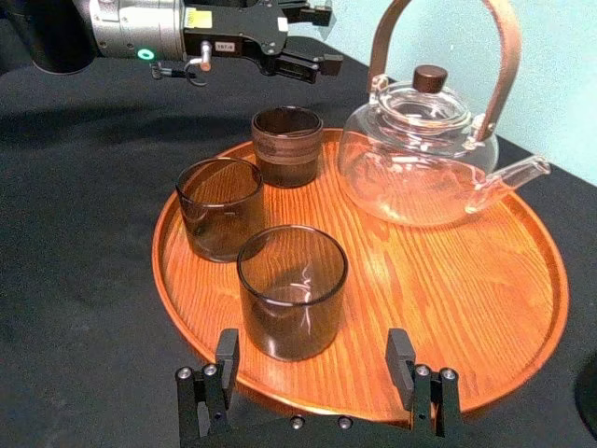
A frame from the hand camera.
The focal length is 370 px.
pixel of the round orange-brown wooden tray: column 449, row 309
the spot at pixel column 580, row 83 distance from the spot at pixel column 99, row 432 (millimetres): 532
